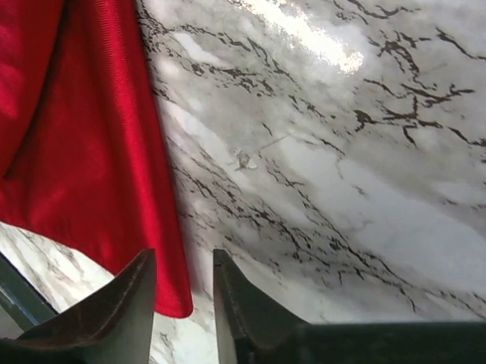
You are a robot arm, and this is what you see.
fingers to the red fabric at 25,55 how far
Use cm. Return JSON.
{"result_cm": 10.7}
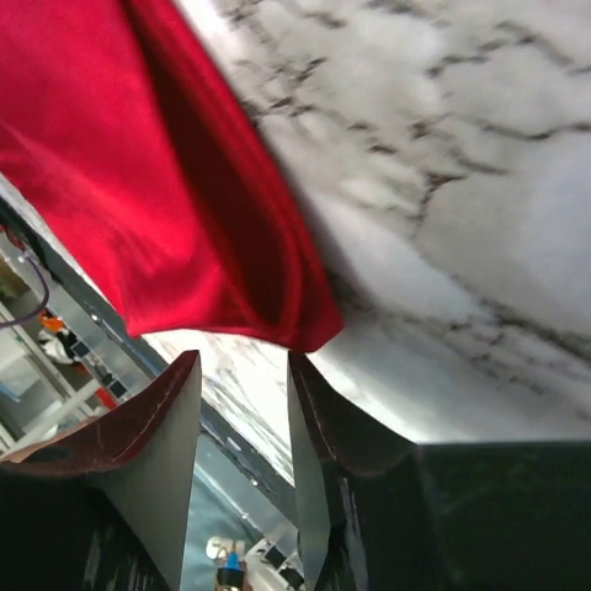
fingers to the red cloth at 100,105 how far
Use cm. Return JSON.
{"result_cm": 8.8}
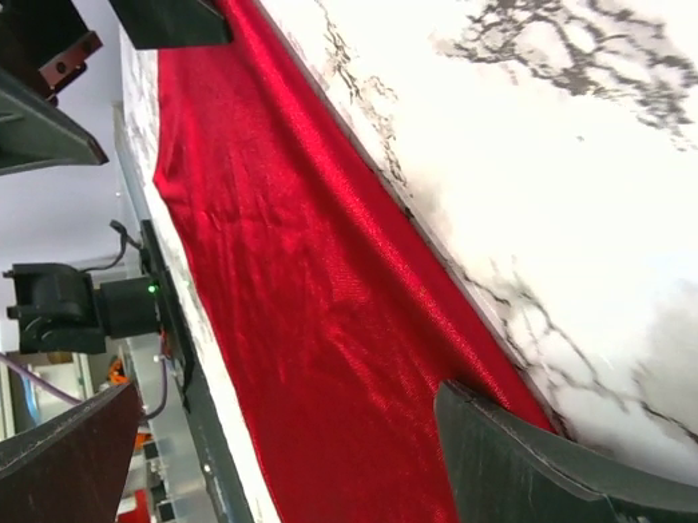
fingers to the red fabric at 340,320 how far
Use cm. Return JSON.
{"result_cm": 6.1}
